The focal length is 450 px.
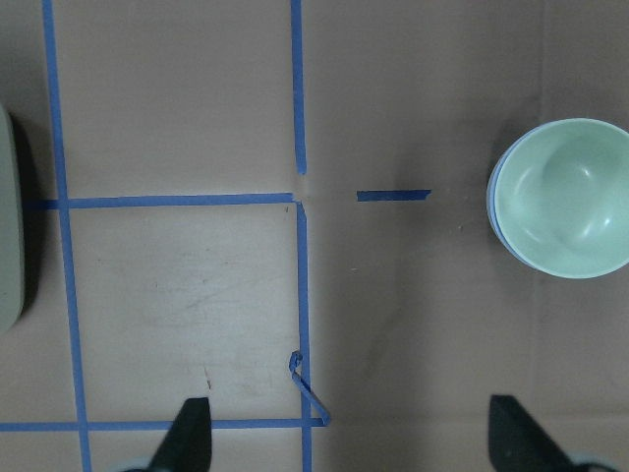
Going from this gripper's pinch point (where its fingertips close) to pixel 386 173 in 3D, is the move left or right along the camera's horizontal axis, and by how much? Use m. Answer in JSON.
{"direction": "right", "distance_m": 0.056}

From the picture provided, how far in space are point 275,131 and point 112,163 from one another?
166mm

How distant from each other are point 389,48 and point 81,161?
1.061 feet

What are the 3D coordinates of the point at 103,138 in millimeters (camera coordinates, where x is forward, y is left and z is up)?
(449, 213, 96)

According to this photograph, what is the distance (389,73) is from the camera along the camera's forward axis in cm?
44.1

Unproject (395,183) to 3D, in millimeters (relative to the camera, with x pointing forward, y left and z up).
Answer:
(454, -77, 52)

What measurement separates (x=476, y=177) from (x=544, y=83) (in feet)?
0.365

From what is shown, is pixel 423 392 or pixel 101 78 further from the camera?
pixel 423 392

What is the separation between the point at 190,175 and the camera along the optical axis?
0.453 m

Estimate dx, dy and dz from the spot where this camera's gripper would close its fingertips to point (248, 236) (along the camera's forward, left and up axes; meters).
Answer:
(0.300, 0.083, 0.057)

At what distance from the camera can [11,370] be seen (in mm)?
479

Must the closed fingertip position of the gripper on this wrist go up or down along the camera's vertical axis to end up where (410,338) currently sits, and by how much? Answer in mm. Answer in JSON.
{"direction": "down", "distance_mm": 49}

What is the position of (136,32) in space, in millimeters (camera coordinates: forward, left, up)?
(437, 176, 195)

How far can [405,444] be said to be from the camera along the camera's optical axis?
19.19 inches

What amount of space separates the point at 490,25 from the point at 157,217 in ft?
1.235

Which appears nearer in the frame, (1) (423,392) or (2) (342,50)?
(2) (342,50)

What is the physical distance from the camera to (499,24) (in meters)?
0.435

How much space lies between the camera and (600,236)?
0.427 m

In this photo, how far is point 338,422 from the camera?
1.590 ft

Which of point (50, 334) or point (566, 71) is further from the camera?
point (50, 334)

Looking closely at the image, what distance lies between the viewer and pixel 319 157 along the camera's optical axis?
451 mm

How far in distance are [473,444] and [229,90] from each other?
1.466 ft

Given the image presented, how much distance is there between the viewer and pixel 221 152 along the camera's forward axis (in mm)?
450

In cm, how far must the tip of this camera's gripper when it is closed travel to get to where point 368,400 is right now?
34.4

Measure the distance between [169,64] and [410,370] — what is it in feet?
1.286
